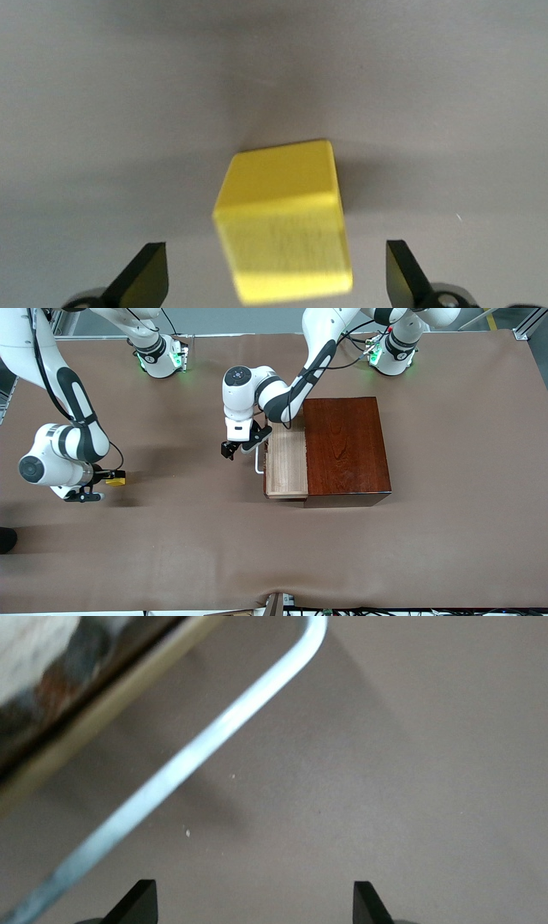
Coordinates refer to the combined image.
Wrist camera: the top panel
Looking at the image, how far left or right of the fingertips is the yellow block at (286, 236)? My estimate is 5 millimeters to the right.
In this camera frame, is the yellow block at (286, 236) above or below where the gripper is pointing, i.e. should it move up or down? Shift up.
